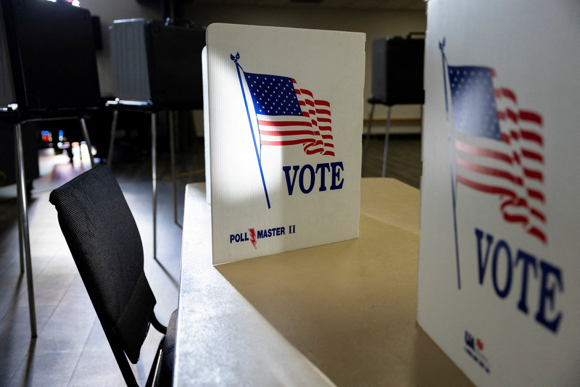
[request] Any idea how wide the white cardboard panel at (254, 161) is in meters?
[reply] Around 0.31 metres.
[request] Which is nearer in depth, the metal frame at (25, 211) or the black chair at (113, 269)?
[reply] The black chair.
[request] How long is the metal frame at (25, 211) from one end to the other in meters?
[reply] Around 0.75 metres.
